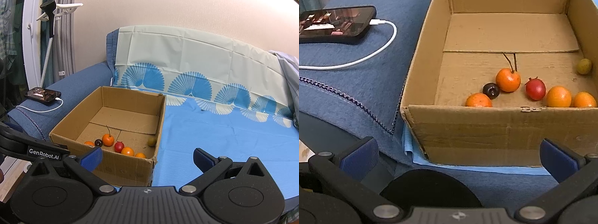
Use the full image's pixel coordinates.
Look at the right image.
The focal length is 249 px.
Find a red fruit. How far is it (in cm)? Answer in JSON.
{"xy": [535, 89], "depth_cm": 36.3}
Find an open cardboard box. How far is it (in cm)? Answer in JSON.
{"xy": [513, 133], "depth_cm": 27.7}
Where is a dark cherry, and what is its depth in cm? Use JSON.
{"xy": [490, 90], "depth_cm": 37.6}
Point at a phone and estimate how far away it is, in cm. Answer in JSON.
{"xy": [330, 25], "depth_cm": 33.0}
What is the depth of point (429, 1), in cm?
52.9
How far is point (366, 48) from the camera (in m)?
0.321
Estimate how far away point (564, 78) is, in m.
0.397
